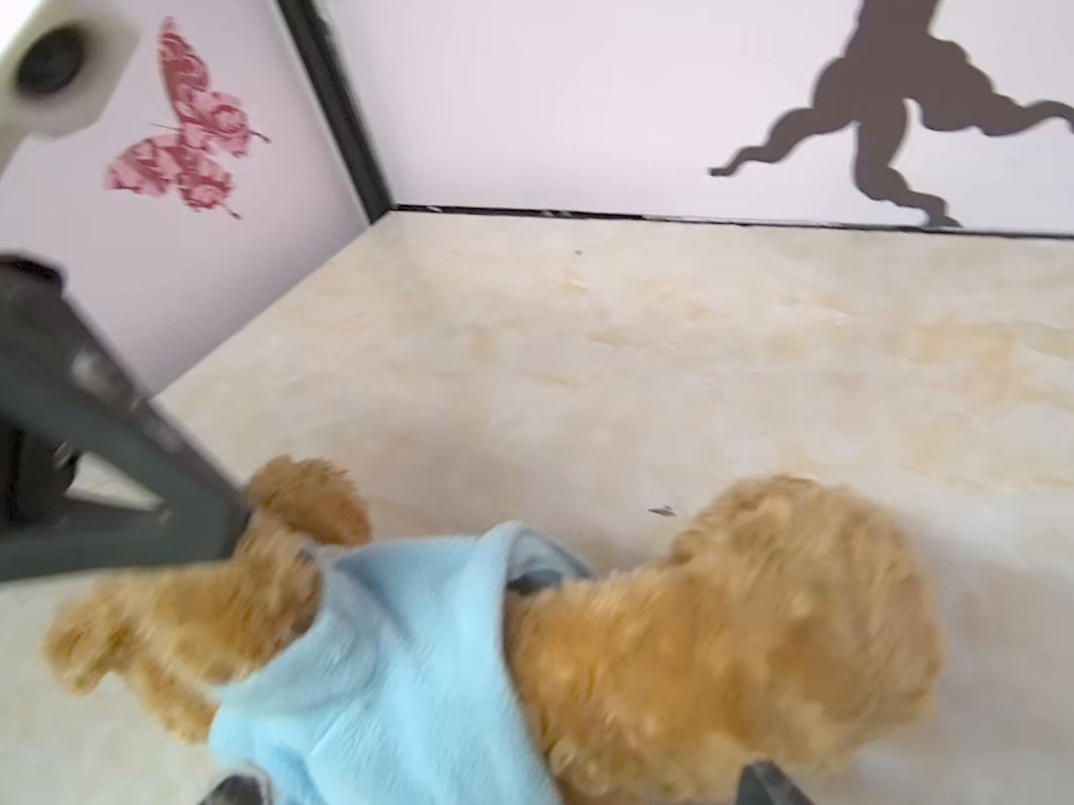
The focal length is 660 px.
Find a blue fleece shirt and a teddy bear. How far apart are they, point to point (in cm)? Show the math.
Blue fleece shirt: at (382, 728), depth ≈ 18.8 cm
Teddy bear: at (467, 699), depth ≈ 18.2 cm
Gap in the image plane ≈ 2.6 cm
Depth gap = 18.8 - 18.2 = 0.6 cm
Straight-line distance = √(gap in the image plane² + depth gap²) = √(2.6² + 0.6²) = 2.7 cm
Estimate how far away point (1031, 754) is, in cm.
23.9
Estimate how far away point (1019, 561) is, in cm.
28.9
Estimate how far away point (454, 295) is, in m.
0.624
